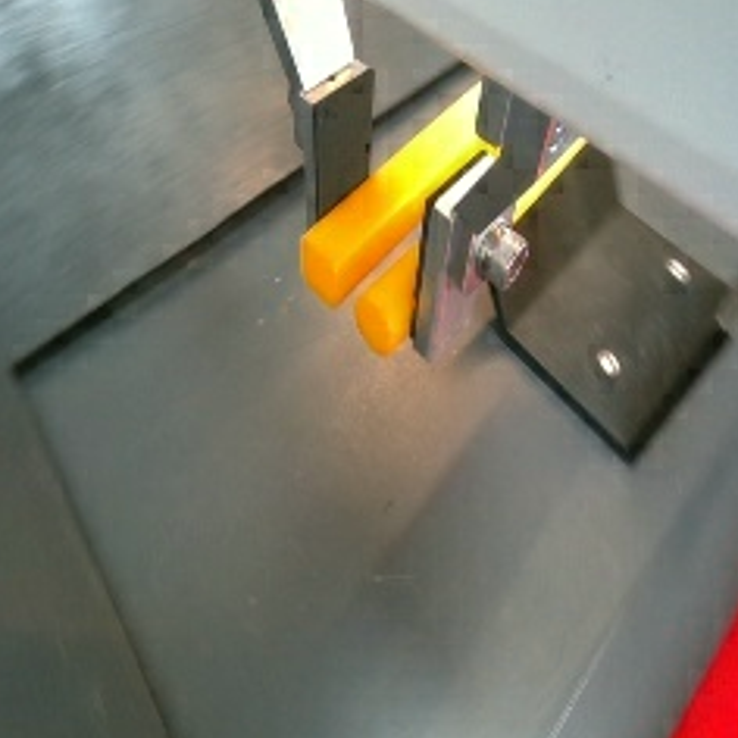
- pixel (76, 376) depth (from camera) (mm): 242
- pixel (60, 630) depth value (mm): 167
- farther item, pixel (304, 695) vs pixel (573, 454): pixel (573, 454)
- pixel (186, 611) distance from viewpoint (mm): 195
- pixel (186, 414) camera range (mm): 236
- pixel (48, 292) observed depth (mm): 239
- Euclidean distance pixel (186, 414) to pixel (48, 292) (mm): 85
